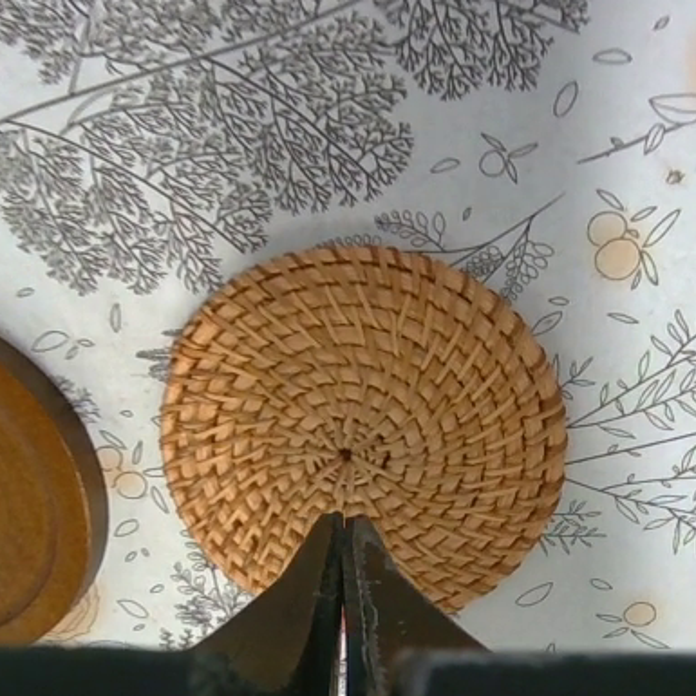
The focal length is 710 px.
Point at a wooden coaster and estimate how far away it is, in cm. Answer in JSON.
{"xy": [351, 380], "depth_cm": 17.8}
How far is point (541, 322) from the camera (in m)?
0.172
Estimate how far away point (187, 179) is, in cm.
17.2
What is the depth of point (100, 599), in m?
0.218
